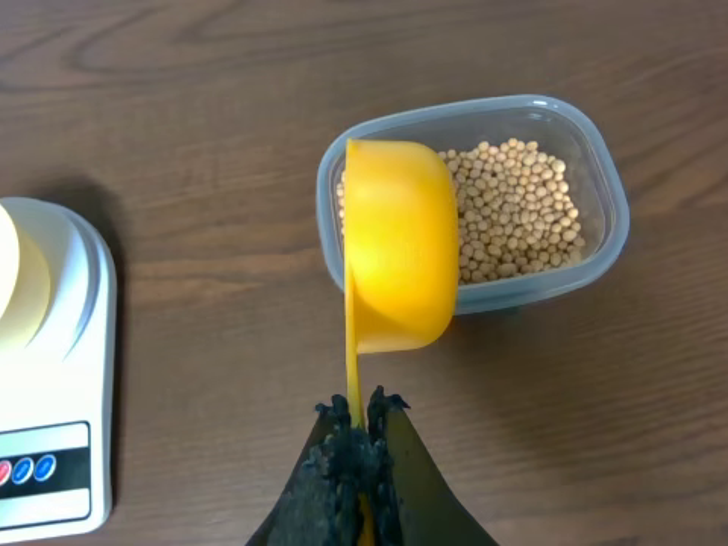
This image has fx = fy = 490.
How far off is pixel x=561, y=238 from pixel x=389, y=420 in inches?
9.4 inches
How far off is pixel x=50, y=319 from pixel x=713, y=137 in inches?
17.9 inches
How far off is pixel x=116, y=428 from pixel x=235, y=476 in inches?
3.4 inches
